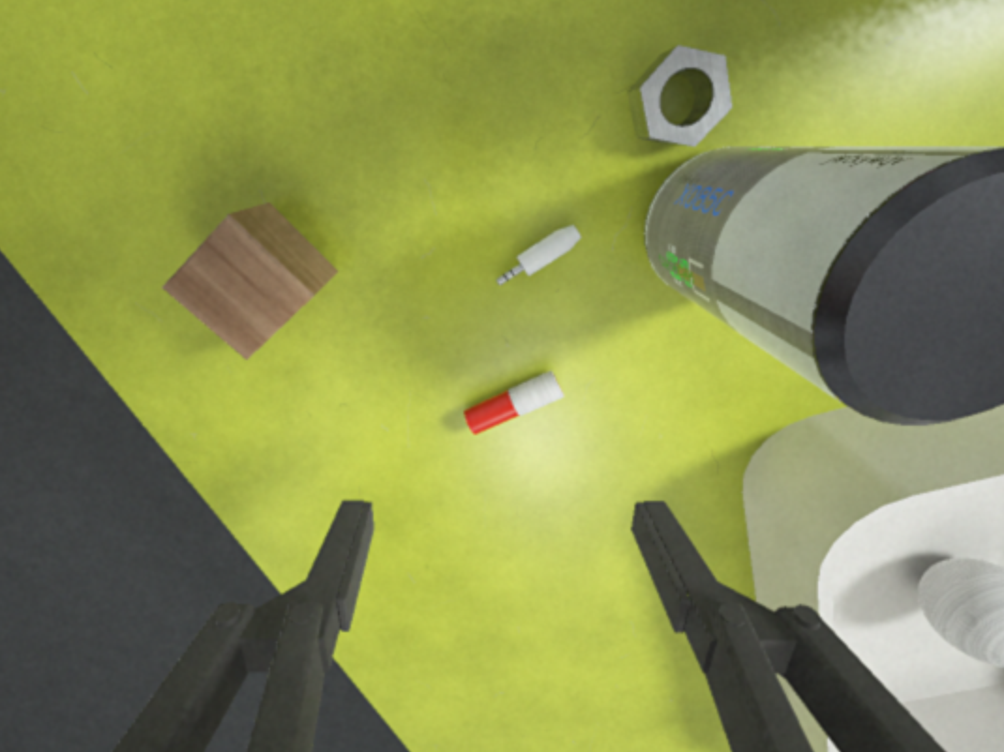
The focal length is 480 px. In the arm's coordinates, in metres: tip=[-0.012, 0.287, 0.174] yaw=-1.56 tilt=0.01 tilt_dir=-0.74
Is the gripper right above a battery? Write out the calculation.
Battery: at (513, 404)
Going straight down, the gripper lands at: (485, 349)
Error right in the picture: about 0.013 m
Error up in the picture: about -0.024 m
Picture right, in the arm's axes = (cos(yaw), sin(yaw)) = (cos(-1.56), sin(-1.56)) = (0.011, -1.000)
Picture up, in the arm's axes = (-sin(yaw), cos(yaw)) = (1.000, 0.011)
Move = error right * picture right + error up * picture up = 0.013 * (0.011, -1.000) + (-0.024) * (1.000, 0.011) = (-0.024, -0.013) m
New position = tip + move = (-0.012, 0.287) + (-0.024, -0.013) = (-0.036, 0.274) m
Length of the move = sqrt((-0.024)^2 + (-0.013)^2) = 0.027 m
Lined up (within 0.02 m)? 0.027 >= 0.02, so no
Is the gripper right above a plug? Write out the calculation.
Plug: at (543, 252)
Going straight down, the gripper lands at: (485, 349)
Error right in the picture: about 0.025 m
Error up in the picture: about 0.051 m
Picture right, in the arm's axes = (cos(yaw), sin(yaw)) = (cos(-1.56), sin(-1.56)) = (0.011, -1.000)
Picture up, in the arm's axes = (-sin(yaw), cos(yaw)) = (1.000, 0.011)
Move = error right * picture right + error up * picture up = 0.025 * (0.011, -1.000) + 0.051 * (1.000, 0.011) = (0.051, -0.024) m
New position = tip + move = (-0.012, 0.287) + (0.051, -0.024) = (0.039, 0.263) m
Length of the move = sqrt(0.051^2 + (-0.024)^2) = 0.056 m
Lined up (within 0.02 m)? 0.056 >= 0.02, so no
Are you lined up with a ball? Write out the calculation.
Ball: at (988, 612)
Going straight down, the gripper lands at: (485, 349)
Error right in the picture: about 0.262 m
Error up in the picture: about -0.132 m
Picture right, in the arm's axes = (cos(yaw), sin(yaw)) = (cos(-1.56), sin(-1.56)) = (0.011, -1.000)
Picture up, in the arm's axes = (-sin(yaw), cos(yaw)) = (1.000, 0.011)
Move = error right * picture right + error up * picture up = 0.262 * (0.011, -1.000) + (-0.132) * (1.000, 0.011) = (-0.129, -0.263) m
New position = tip + move = (-0.012, 0.287) + (-0.129, -0.263) = (-0.141, 0.024) m
Length of the move = sqrt((-0.129)^2 + (-0.263)^2) = 0.293 m
Lined up (within 0.02 m)? 0.293 >= 0.02, so no
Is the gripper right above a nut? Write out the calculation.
Nut: at (704, 89)
Going straight down, the gripper lands at: (485, 349)
Error right in the picture: about 0.084 m
Error up in the picture: about 0.115 m
Picture right, in the arm's axes = (cos(yaw), sin(yaw)) = (cos(-1.56), sin(-1.56)) = (0.011, -1.000)
Picture up, in the arm's axes = (-sin(yaw), cos(yaw)) = (1.000, 0.011)
Move = error right * picture right + error up * picture up = 0.084 * (0.011, -1.000) + 0.115 * (1.000, 0.011) = (0.116, -0.083) m
New position = tip + move = (-0.012, 0.287) + (0.116, -0.083) = (0.104, 0.204) m
Length of the move = sqrt(0.116^2 + (-0.083)^2) = 0.143 m
Lined up (within 0.02 m)? 0.143 >= 0.02, so no
